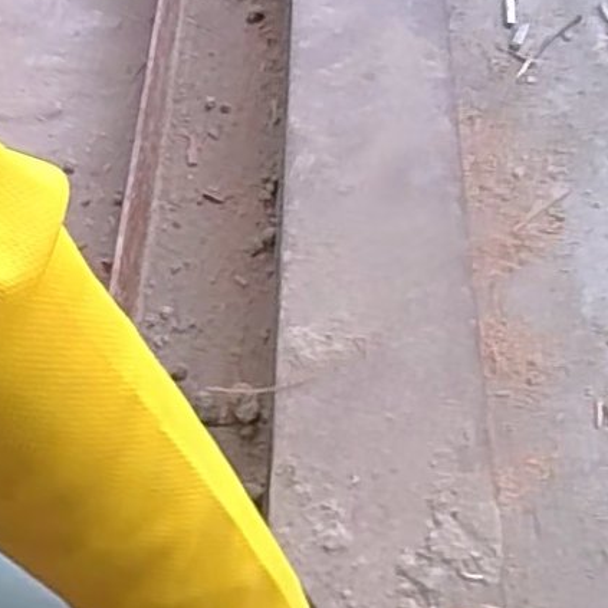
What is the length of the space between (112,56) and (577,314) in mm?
486

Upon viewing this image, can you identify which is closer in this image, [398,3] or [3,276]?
[3,276]

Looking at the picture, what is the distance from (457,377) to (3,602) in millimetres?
250

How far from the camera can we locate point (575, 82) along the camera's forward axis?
2.456 ft

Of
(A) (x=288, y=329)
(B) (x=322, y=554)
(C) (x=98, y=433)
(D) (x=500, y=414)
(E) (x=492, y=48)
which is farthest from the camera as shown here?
(E) (x=492, y=48)

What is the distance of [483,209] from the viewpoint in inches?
27.08

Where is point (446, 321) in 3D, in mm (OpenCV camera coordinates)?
(83, 9, 490)

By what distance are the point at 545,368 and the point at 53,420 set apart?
0.473 meters

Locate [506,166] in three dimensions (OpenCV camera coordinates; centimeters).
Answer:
(17.5, -11.9, 70.7)

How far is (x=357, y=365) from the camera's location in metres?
0.478

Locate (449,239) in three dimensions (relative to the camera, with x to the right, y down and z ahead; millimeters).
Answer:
(90, -40, 514)

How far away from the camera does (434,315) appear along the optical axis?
49.2 cm

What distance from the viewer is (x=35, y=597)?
0.370m

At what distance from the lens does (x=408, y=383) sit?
474 millimetres

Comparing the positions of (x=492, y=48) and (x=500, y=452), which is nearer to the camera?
(x=500, y=452)

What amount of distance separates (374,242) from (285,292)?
6.4cm

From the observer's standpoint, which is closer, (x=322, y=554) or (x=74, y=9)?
(x=322, y=554)

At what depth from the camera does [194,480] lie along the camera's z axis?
9.96 inches

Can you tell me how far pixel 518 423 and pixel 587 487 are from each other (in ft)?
0.201

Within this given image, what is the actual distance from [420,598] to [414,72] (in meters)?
0.345

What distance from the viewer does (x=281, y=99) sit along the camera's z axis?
69.8cm

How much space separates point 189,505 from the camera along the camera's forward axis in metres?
0.253

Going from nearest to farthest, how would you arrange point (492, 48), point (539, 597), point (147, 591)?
point (147, 591) → point (539, 597) → point (492, 48)
